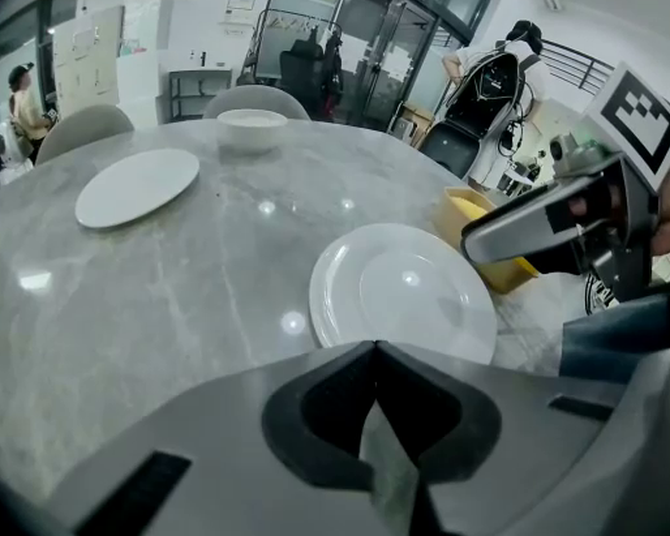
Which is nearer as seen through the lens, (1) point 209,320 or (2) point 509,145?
(1) point 209,320

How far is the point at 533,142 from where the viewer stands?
97.35 inches

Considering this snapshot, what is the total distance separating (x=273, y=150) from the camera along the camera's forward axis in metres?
0.283

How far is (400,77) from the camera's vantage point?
2.397m

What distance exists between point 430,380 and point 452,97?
1275 millimetres

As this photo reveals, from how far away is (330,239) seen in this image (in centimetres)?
18.9

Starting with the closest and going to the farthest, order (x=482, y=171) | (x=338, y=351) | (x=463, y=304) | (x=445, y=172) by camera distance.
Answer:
(x=338, y=351)
(x=463, y=304)
(x=445, y=172)
(x=482, y=171)

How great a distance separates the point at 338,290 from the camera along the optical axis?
15.6 centimetres

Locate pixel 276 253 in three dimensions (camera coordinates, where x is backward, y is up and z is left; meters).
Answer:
(-0.166, 0.012, 0.049)

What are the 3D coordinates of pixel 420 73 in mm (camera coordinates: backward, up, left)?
(-2356, 3537, -1404)

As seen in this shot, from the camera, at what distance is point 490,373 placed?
5.7cm

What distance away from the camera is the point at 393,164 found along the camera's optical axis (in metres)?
0.356

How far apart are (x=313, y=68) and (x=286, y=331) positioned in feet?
8.420

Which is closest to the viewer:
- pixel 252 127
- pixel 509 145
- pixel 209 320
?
pixel 209 320

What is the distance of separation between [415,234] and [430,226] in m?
0.072

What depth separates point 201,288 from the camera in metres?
0.134

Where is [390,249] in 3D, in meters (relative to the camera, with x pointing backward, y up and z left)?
(-0.186, 0.018, -0.054)

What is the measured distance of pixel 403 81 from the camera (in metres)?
2.462

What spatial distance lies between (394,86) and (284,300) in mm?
4122

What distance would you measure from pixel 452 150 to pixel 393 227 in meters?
1.095

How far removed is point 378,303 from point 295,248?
0.279ft

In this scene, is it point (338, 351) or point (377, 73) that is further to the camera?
point (377, 73)
